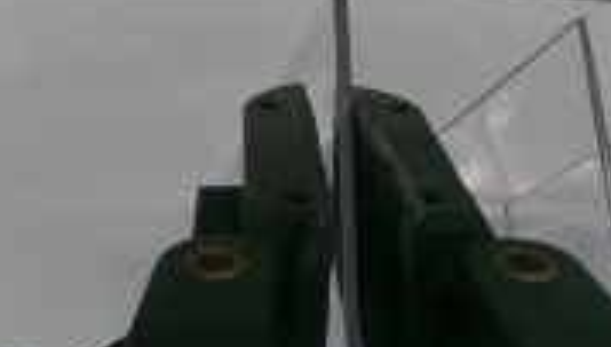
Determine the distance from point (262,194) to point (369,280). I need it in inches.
0.7 in
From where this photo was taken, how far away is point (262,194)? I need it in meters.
0.089 m
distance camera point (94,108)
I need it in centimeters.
19.2 cm
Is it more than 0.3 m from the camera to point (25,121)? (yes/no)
No
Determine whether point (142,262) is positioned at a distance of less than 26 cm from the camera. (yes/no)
Yes
